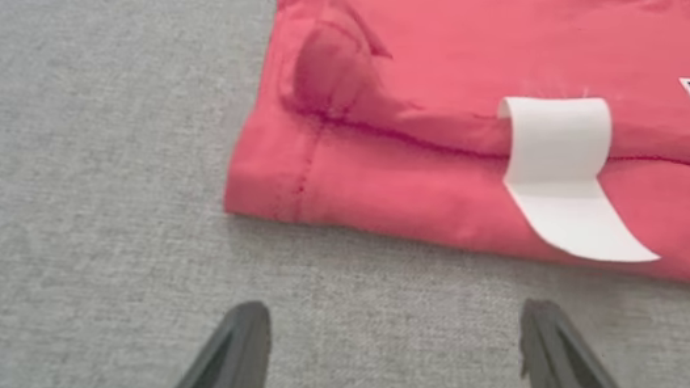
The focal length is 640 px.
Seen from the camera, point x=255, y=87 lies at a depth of 20.1 cm.
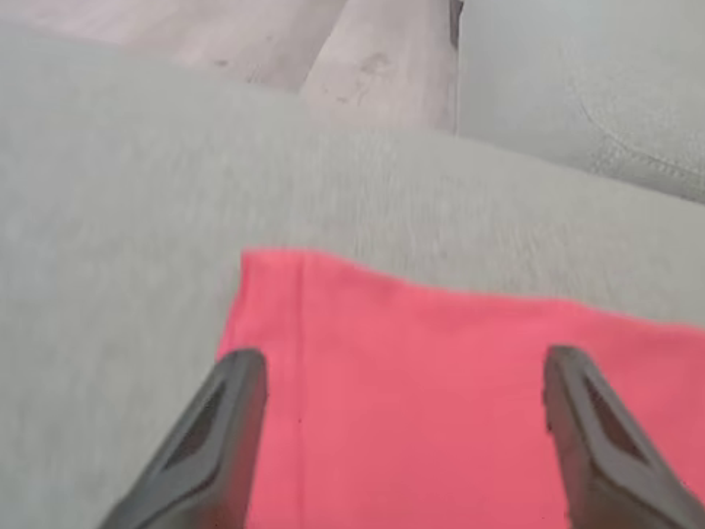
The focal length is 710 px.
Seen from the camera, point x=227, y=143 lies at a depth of 28.1 cm.
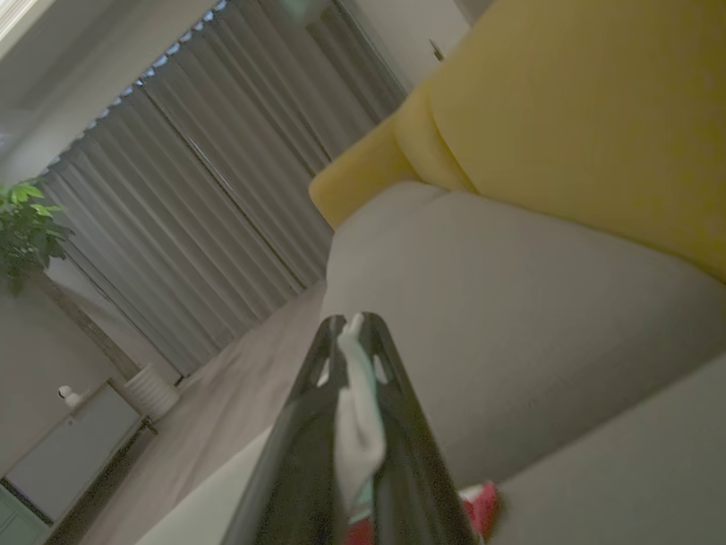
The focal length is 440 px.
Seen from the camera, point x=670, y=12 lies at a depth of 34.4 cm.
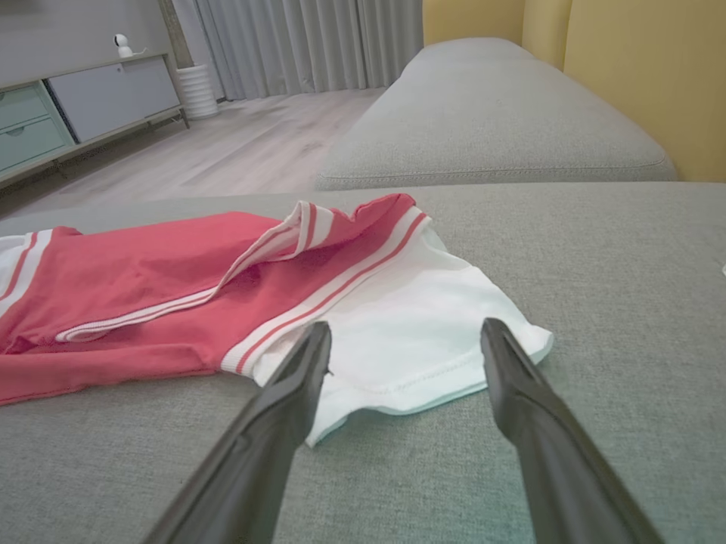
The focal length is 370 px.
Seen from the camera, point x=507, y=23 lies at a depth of 224.0 cm.
